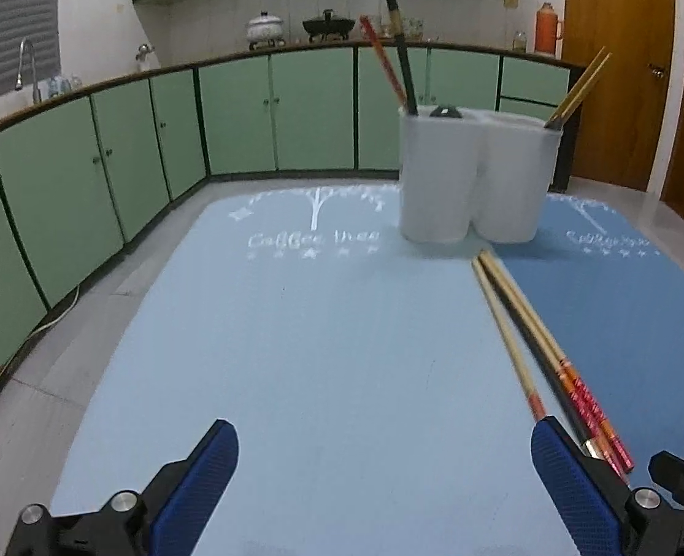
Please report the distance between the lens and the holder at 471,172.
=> About 31cm.
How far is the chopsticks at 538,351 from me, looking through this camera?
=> About 22cm.
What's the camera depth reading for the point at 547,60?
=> About 148cm.
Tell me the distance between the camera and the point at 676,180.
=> About 187cm.
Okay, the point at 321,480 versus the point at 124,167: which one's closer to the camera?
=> The point at 321,480.
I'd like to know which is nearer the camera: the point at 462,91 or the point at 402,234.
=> The point at 402,234.
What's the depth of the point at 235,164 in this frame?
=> About 217cm.
